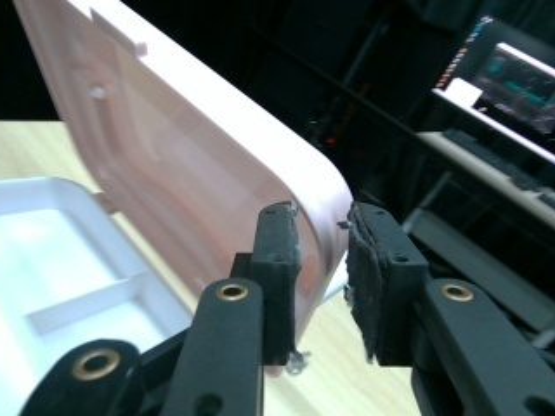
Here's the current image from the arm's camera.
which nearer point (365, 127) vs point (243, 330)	point (243, 330)
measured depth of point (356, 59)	2.00 m
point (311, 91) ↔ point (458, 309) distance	1.81 m
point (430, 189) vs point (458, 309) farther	point (430, 189)
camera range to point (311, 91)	1.78 m
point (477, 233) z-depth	1.79 m
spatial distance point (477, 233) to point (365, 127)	0.78 m
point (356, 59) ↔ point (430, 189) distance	0.80 m
